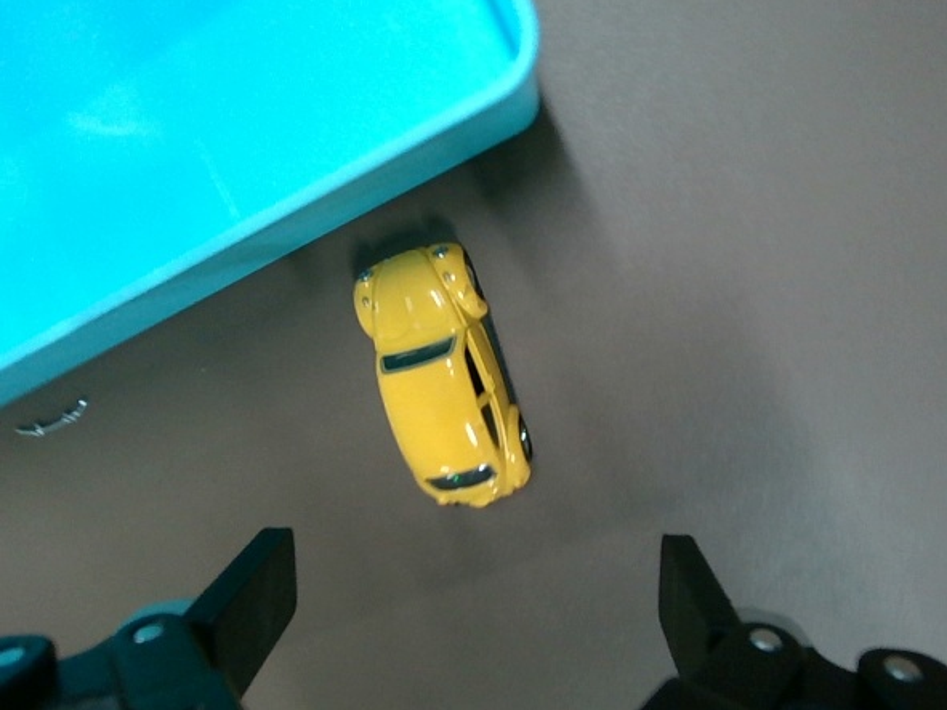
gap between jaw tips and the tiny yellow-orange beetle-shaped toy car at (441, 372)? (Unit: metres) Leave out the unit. 0.082
